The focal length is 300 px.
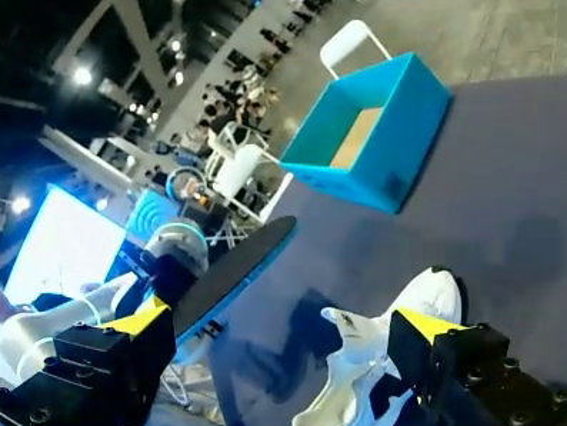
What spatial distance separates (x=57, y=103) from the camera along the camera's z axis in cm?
459.9

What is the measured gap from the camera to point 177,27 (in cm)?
579.8

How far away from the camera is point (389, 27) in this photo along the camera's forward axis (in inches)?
123.94

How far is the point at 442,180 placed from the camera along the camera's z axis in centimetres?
48.7

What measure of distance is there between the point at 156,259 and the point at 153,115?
6867mm

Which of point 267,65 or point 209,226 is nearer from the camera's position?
point 209,226

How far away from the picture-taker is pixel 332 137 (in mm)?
870

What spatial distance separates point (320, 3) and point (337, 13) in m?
0.659

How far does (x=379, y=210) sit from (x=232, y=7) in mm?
7372

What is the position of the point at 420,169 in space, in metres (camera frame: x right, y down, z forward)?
(0.272, -0.085, 0.549)

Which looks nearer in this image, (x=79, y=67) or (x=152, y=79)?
(x=79, y=67)

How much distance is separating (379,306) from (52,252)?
2004 mm

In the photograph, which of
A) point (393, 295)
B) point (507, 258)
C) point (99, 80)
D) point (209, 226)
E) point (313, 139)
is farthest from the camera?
point (99, 80)

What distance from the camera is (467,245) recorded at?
384 millimetres

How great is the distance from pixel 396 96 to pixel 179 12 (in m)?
7.332

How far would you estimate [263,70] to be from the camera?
6.236m

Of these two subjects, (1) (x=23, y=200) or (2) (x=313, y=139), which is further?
(1) (x=23, y=200)

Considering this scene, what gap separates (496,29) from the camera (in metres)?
1.481

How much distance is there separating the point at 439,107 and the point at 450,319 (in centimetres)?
43.5

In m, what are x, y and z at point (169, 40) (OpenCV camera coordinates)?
(-2.690, -4.020, 5.861)

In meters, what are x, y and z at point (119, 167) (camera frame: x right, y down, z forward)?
(-3.549, -0.949, 5.764)

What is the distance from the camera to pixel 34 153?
4.571 m

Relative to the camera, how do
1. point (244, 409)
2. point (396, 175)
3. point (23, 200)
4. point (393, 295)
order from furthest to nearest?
point (23, 200), point (244, 409), point (396, 175), point (393, 295)
